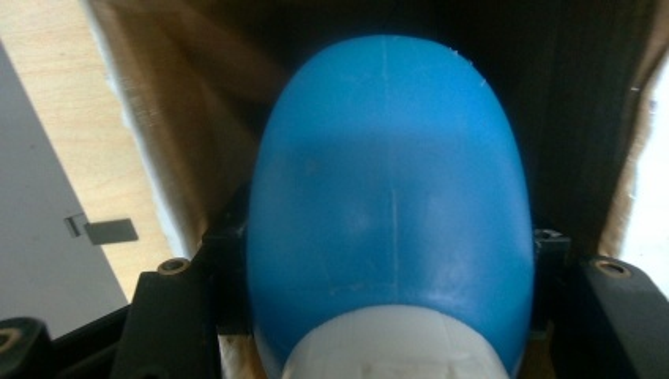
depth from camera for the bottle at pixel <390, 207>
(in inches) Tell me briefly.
I'd estimate 2.5 inches.
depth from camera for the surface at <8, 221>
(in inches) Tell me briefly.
I'd estimate 43.8 inches.
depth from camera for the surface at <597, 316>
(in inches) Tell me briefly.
I'd estimate 2.4 inches.
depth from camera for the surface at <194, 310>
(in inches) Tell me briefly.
I'd estimate 2.4 inches.
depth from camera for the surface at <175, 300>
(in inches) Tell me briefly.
I'd estimate 2.5 inches.
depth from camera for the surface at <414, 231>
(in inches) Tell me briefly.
I'd estimate 2.5 inches.
